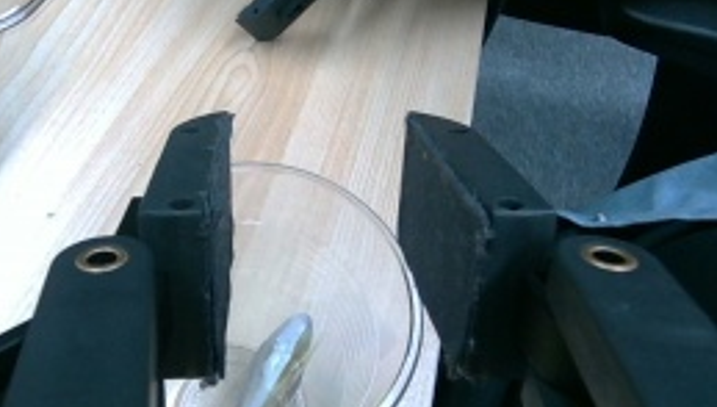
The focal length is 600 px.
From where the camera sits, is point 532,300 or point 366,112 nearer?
point 532,300

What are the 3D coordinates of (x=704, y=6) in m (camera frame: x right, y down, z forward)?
(0.194, -0.112, 0.364)

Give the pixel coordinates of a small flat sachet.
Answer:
[272,380]

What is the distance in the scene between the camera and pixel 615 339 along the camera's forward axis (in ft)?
0.217

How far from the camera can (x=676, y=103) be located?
42.5 cm

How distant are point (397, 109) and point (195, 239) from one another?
0.237m

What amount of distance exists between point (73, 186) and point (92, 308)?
19.2cm

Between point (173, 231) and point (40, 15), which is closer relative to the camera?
point (173, 231)

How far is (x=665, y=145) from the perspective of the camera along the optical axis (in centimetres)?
45.3

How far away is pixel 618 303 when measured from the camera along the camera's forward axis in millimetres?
72

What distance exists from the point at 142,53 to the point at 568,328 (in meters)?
0.264

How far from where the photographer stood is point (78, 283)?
68 mm

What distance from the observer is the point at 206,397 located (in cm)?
20.1

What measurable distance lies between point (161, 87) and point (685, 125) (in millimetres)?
344

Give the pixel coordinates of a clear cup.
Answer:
[341,267]

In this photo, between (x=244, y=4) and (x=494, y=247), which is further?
(x=244, y=4)

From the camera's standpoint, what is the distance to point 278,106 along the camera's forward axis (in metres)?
0.288

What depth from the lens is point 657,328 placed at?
6.8cm

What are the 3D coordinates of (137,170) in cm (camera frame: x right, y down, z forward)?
(-9.5, -1.4, 24.6)
